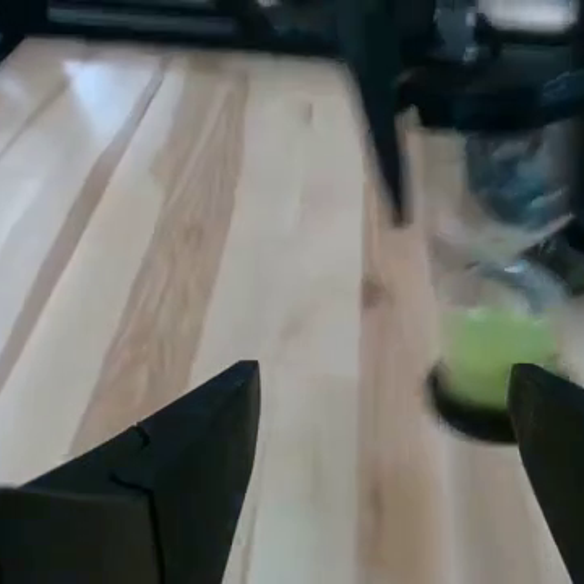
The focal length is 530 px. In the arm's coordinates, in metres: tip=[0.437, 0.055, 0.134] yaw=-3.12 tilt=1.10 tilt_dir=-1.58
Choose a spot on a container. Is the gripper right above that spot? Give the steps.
Container: at (498, 331)
Where the gripper would land: (339, 579)
Gap right in the image ~ 0.030 m
Gap up in the image ~ 0.021 m
Image right, in the arm's axes = (cos(yaw), sin(yaw)) = (cos(-3.12), sin(-3.12)) = (-1.000, -0.022)
Image up, in the arm's axes = (-sin(yaw), cos(yaw)) = (0.022, -1.000)
Move = gap right * image right + gap up * image up = 0.030 * (-1.000, -0.022) + 0.021 * (0.022, -1.000) = (-0.030, -0.022) m
Goal = tip + move = (0.437, 0.055) + (-0.030, -0.022) = (0.407, 0.033) m
Distance to move = sqrt((-0.030)**2 + (-0.022)**2) = 0.037 m
Lined up (within 0.02 m)? 0.037 >= 0.02, so no
